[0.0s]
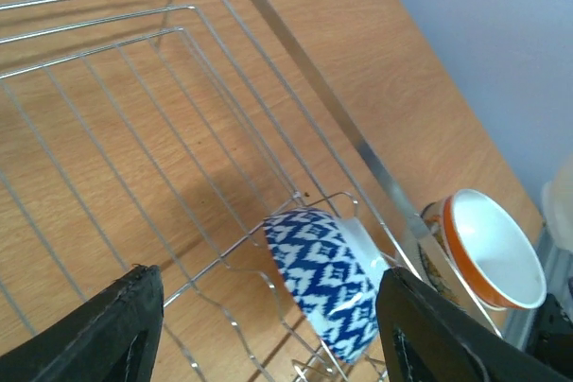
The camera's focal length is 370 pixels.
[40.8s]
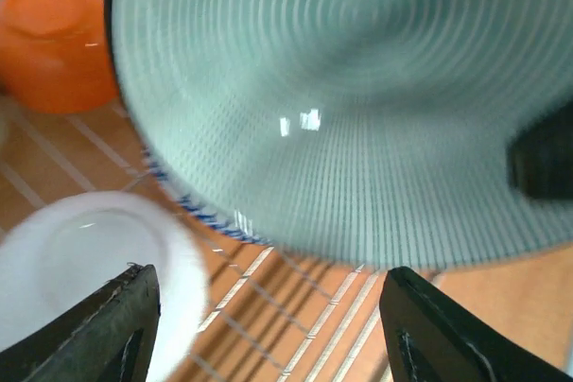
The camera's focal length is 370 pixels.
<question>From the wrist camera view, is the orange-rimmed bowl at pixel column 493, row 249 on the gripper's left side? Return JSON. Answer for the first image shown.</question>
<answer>{"result": false}</answer>
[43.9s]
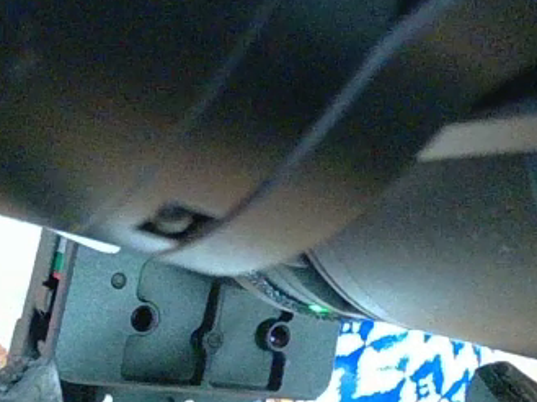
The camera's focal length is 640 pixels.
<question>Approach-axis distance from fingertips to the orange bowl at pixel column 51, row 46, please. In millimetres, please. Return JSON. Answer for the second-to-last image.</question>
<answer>{"result_mm": 199}</answer>
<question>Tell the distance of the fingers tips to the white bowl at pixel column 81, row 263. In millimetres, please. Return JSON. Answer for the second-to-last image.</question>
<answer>{"result_mm": 111}</answer>
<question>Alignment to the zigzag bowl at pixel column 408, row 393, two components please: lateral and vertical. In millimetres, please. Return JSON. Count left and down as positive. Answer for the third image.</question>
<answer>{"left_mm": -46, "down_mm": 79}</answer>
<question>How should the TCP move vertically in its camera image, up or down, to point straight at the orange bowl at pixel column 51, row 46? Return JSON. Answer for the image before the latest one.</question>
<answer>{"result": "up"}</answer>
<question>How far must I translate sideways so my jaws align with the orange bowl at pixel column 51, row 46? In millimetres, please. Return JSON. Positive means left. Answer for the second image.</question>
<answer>{"left_mm": 159}</answer>
